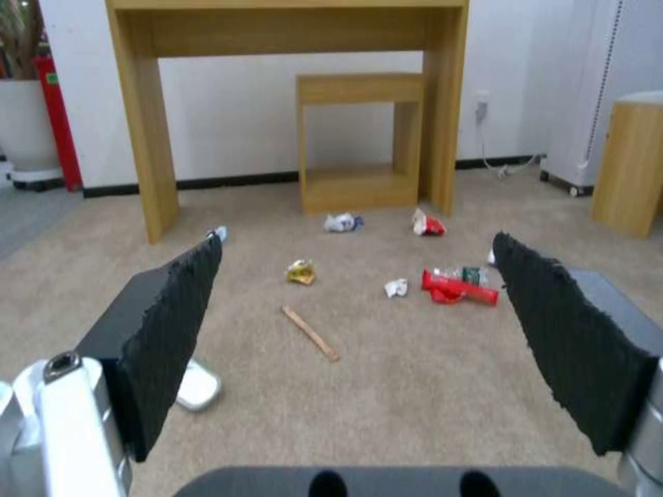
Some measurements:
1. What is the distance between the camera and the spot at pixel (309, 171) (centimetres)? Digits only.
188
2. How far apart, point to point, are the spot at pixel (562, 97) and the red packet at (459, 288) (centimetres)? Digits only. Write not visible for anything that's not in the picture.
132
3. Give me the range from the camera to the wooden stick. Answer in centimetres. Digits only. Write not visible for anything that's not in the picture.
90
4. Is the spot at pixel (129, 177) or the spot at pixel (350, 45) the nearer one?
spot at pixel (350, 45)
